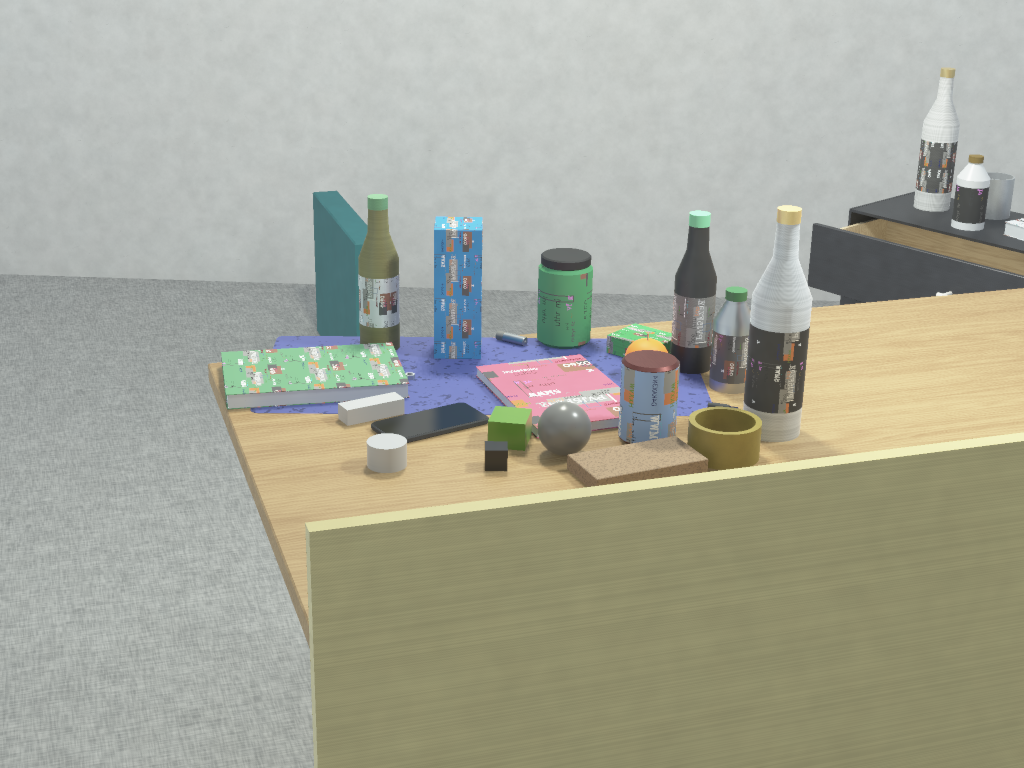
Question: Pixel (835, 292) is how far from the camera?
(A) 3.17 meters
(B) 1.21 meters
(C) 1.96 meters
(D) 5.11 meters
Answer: (A)

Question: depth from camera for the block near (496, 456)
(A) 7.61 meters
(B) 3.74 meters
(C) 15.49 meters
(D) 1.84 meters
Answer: (D)

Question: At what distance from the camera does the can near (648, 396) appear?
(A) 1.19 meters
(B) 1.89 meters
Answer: (B)

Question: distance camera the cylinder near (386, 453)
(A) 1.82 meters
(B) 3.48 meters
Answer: (A)

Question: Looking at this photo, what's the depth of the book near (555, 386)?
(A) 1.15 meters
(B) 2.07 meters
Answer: (B)

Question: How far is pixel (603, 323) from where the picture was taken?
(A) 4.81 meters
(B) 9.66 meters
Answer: (A)

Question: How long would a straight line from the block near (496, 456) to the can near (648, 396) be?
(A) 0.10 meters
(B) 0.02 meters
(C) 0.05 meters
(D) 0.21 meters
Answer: (D)

